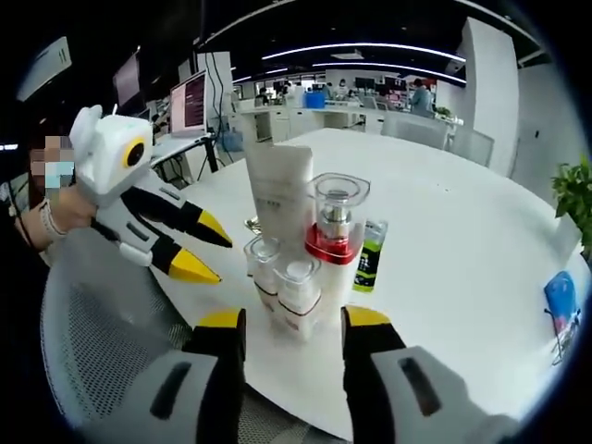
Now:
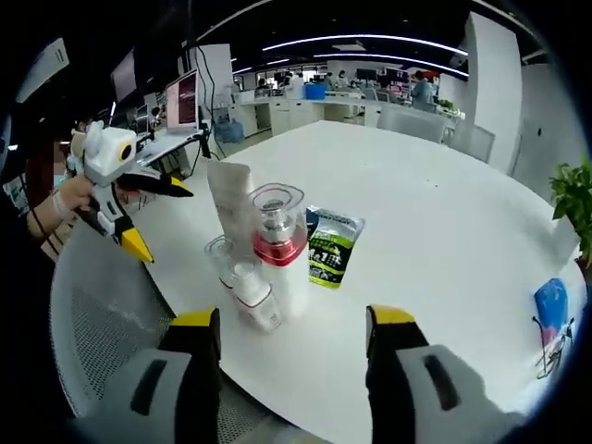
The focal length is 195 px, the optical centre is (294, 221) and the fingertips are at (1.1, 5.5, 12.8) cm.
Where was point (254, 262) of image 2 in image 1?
[312, 261]
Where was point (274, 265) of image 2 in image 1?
[334, 263]
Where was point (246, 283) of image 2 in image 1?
[301, 287]
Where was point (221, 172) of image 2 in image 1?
[270, 158]
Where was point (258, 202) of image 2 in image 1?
[322, 190]
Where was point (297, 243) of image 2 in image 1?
[356, 240]
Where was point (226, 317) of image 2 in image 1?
[254, 329]
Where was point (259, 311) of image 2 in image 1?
[308, 319]
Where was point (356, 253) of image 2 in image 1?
[384, 256]
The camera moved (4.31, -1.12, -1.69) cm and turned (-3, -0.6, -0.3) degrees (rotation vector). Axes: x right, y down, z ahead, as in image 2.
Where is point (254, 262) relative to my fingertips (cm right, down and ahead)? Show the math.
In image 1: (312, 261)
Lens distortion: small
Without the rotation = (312, 261) rotated by (3, 0.6, 0.3) degrees = (314, 251)
Disparity in x = 314 − 254 = 60 px
Pixels from centre = 314 − 294 = 20 px
Depth = (focal length × move right − pixels from centre × move ahead) ÷ disparity = (195 × 4.31 − 20 × (-1.69)) ÷ 60 = (840.45 − (-33.8)) ÷ 60 = 874.25 ÷ 60 = 14.6 cm
Right of the camera = (x − centre x) × depth ÷ focal length = (254 − 294) × 14.6 ÷ 195 = -3.0 cm
Down from the camera = (y − centre y) × depth ÷ focal length = (262 − 221) × 14.6 ÷ 195 = 3.1 cm
From the fingertips = (right, down, depth) − fingertips = (-3.0, 3.1, 14.6) − (1.1, 5.5, 12.8) = (-4.1, -2.4, 1.8) cm
Between the fingers? no
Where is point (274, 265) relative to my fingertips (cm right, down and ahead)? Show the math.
In image 1: (334, 263)
Lens distortion: small
Without the rotation = (334, 263) rotated by (3, 0.6, 0.3) degrees = (336, 253)
Disparity in x = 336 − 274 = 62 px
Pixels from centre = 336 − 294 = 42 px
Depth = (focal length × move right − pixels from centre × move ahead) ÷ disparity = (195 × 4.31 − 42 × (-1.69)) ÷ 62 = (840.45 − (-70.98)) ÷ 62 = 911.43 ÷ 62 = 14.7 cm
Right of the camera = (x − centre x) × depth ÷ focal length = (274 − 294) × 14.7 ÷ 195 = -1.5 cm
Down from the camera = (y − centre y) × depth ÷ focal length = (265 − 221) × 14.7 ÷ 195 = 3.3 cm
From the fingertips = (right, down, depth) − fingertips = (-1.5, 3.3, 14.7) − (1.1, 5.5, 12.8) = (-2.6, -2.2, 1.9) cm
Between the fingers? no
